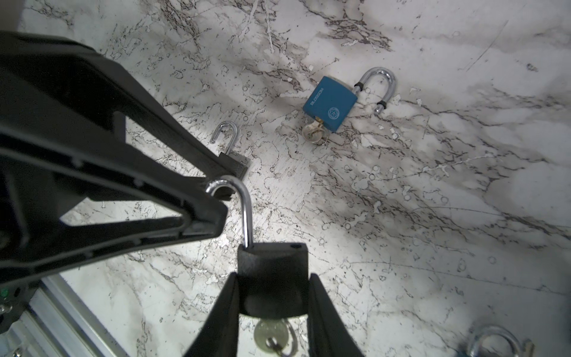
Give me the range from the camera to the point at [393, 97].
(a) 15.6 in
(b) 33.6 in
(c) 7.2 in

c

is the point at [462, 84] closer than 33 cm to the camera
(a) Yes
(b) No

a

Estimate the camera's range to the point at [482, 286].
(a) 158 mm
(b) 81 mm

a

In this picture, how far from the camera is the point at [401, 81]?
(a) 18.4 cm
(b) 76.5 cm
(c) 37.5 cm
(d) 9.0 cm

a

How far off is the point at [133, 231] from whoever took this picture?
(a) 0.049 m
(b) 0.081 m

b

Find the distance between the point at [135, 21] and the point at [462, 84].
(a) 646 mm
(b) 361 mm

b

